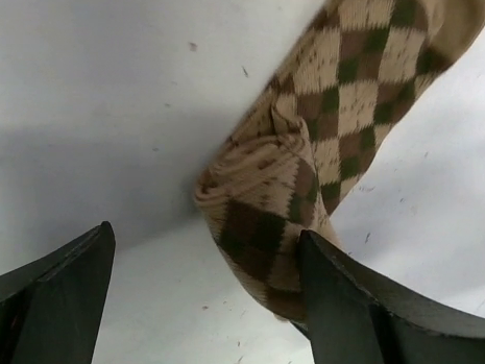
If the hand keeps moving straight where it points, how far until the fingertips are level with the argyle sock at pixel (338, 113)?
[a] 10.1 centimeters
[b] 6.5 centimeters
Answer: b
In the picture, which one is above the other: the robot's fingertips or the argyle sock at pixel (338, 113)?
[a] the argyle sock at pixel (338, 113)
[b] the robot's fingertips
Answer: a
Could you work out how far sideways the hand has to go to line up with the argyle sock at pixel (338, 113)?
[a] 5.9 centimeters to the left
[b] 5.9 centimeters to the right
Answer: b
